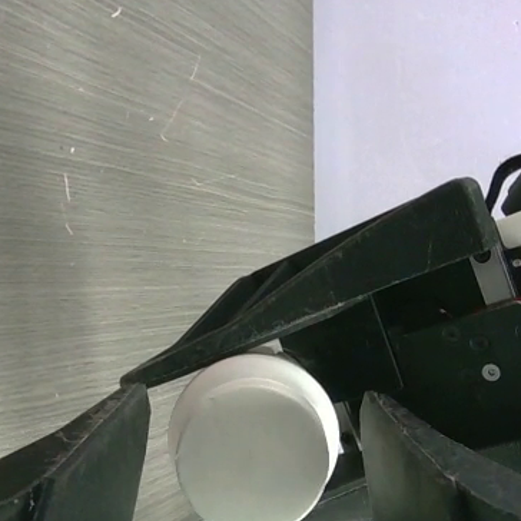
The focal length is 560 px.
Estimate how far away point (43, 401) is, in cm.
34.3
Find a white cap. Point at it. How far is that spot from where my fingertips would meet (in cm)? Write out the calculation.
Where the fingertips would meet: pixel (252, 401), depth ~ 14.9 cm
White cap: pixel (252, 428), depth ~ 14.0 cm
Ahead = object depth - fingertip depth = 14.0 - 14.9 = -0.9 cm
Right of the fingertips ~ 0.0 cm
Down from the fingertips ~ 0.6 cm
Distance = sqrt(ahead**2 + right**2 + down**2) = sqrt((-0.9)**2 + 0.0**2 + 0.6**2) = 1.1 cm
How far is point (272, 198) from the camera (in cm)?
58.7
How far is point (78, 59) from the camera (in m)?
0.360
